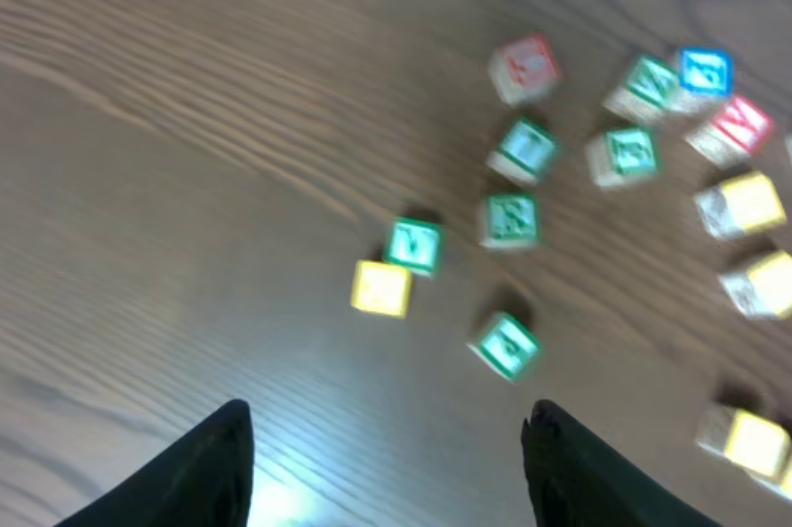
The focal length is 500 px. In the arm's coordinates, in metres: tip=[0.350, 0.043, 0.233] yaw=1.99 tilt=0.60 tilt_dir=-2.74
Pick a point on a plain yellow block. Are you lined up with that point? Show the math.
Plain yellow block: at (383, 281)
Spot straight below the gripper: (376, 355)
Gap right in the image ~ 0.004 m
Gap up in the image ~ 0.048 m
Image right, in the arm's axes = (cos(yaw), sin(yaw)) = (cos(1.99), sin(1.99)) = (-0.407, 0.913)
Image up, in the arm's axes = (-sin(yaw), cos(yaw)) = (-0.913, -0.407)
Move = gap right * image right + gap up * image up = 0.004 * (-0.407, 0.913) + 0.048 * (-0.913, -0.407) = (-0.045, -0.016) m
Goal = tip + move = (0.350, 0.043) + (-0.045, -0.016) = (0.305, 0.027) m
Length of the move = sqrt((-0.045)**2 + (-0.016)**2) = 0.048 m
Lined up (within 0.02 m)? 0.048 >= 0.02, so no
